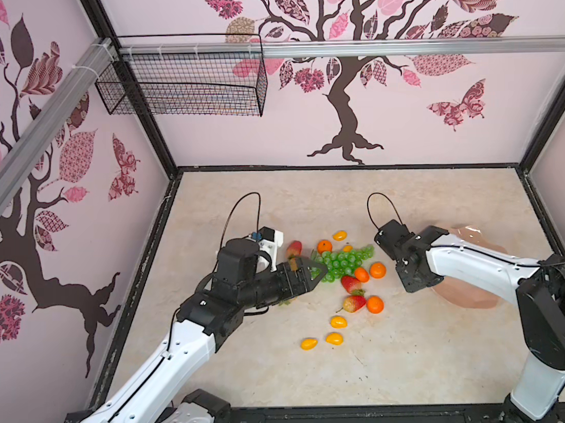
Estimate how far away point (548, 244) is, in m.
1.05
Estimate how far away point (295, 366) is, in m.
0.85
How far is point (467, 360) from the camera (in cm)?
85.0
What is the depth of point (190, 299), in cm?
59.5
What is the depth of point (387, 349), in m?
0.87
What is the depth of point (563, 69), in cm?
103.2
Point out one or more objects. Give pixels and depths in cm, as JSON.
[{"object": "black wire basket", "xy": [165, 68], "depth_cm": 94.3}]
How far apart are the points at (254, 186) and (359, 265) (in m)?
0.45
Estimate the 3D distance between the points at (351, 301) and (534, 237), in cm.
57.2
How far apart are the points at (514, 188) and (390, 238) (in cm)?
64.2
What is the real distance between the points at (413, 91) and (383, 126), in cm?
14.6
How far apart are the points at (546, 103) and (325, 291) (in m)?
0.86
